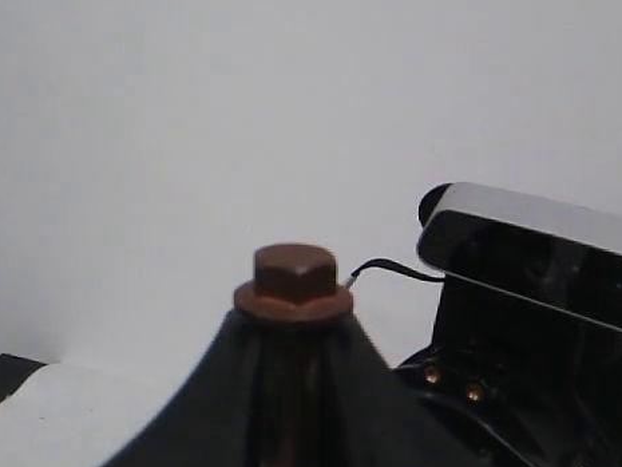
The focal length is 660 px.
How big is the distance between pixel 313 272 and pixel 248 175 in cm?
54.9

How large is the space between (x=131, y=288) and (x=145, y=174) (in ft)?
0.44

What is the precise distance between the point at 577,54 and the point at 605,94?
0.04 m

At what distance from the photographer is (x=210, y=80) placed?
0.62m

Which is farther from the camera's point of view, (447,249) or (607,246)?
(447,249)

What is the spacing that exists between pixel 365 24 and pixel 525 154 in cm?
17.7

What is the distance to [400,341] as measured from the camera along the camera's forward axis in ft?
2.19

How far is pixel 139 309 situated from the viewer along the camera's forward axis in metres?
0.73

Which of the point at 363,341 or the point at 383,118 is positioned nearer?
the point at 363,341

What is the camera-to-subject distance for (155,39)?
621mm

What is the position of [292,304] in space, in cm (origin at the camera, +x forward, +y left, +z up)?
(10.6, 0.3, -1.1)

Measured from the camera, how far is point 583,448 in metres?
0.21

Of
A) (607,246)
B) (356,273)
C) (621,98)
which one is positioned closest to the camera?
(607,246)

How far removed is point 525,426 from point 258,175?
48.3cm

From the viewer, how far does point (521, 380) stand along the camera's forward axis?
0.20 meters

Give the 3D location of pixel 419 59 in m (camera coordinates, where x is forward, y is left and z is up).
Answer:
(0.568, -0.094, 0.151)

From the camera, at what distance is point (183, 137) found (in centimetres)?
65.0

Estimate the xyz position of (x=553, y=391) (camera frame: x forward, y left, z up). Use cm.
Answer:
(21.4, -7.4, -4.8)

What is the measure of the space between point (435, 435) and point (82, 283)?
71.5 cm

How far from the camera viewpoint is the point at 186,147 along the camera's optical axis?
653 mm

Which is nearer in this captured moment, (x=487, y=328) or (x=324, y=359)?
(x=324, y=359)

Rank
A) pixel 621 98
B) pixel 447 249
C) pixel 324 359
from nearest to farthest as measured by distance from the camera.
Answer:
pixel 324 359
pixel 447 249
pixel 621 98

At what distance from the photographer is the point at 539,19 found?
0.53 metres
